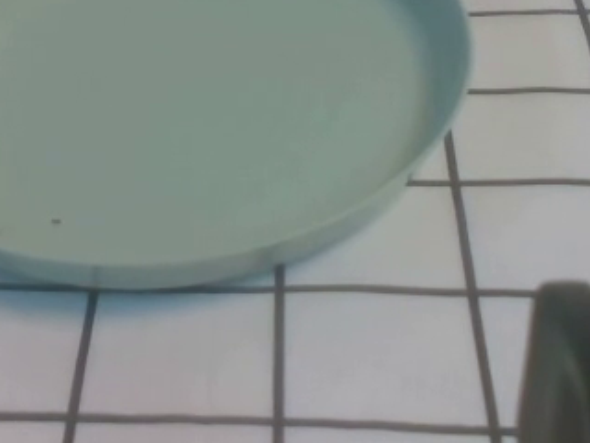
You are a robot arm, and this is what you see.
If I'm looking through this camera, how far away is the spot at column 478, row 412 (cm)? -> 28.1 cm
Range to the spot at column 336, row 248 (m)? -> 0.320 m
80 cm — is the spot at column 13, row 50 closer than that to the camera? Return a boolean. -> true
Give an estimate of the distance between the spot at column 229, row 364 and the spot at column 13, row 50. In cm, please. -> 15.2 cm
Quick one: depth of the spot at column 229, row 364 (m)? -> 0.291 m
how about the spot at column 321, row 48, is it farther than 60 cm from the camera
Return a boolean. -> false
